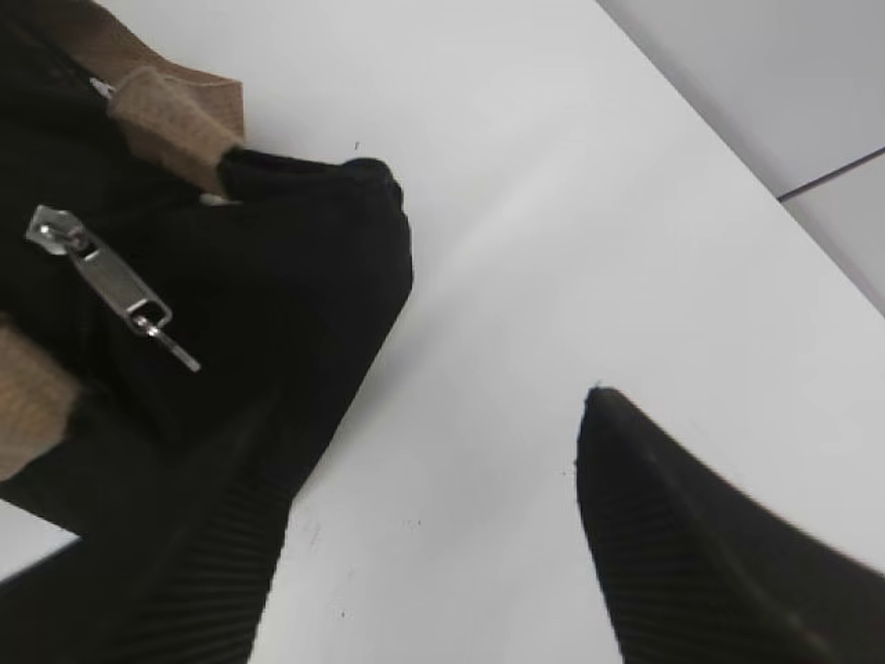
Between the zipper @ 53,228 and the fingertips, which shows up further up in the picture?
The zipper @ 53,228.
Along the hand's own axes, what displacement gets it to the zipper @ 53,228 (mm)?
left 78; up 30; forward 37
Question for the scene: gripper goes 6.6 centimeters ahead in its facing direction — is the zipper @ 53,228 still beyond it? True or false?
False.
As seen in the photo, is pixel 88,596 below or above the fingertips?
Below.
